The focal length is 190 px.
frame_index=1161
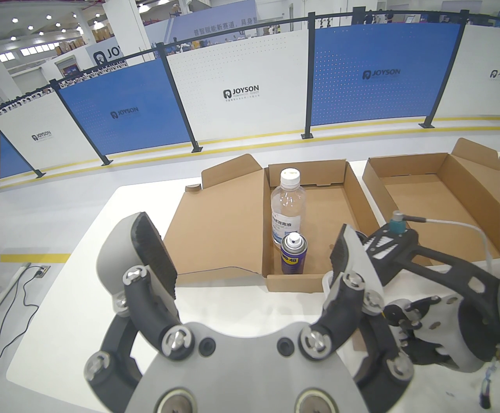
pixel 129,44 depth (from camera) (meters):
2.03
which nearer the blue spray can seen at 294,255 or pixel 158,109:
blue spray can seen at 294,255
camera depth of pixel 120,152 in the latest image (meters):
2.74
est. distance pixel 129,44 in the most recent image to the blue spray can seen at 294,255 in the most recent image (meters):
3.04
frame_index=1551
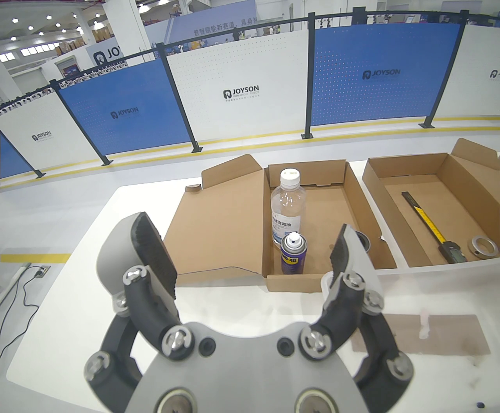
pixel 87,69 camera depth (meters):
1.93
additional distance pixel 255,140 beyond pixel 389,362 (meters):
2.36
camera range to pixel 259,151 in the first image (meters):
2.22
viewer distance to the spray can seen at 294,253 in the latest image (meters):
0.30
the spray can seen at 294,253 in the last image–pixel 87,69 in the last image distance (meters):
3.00
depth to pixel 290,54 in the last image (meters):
1.80
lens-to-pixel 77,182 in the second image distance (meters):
2.46
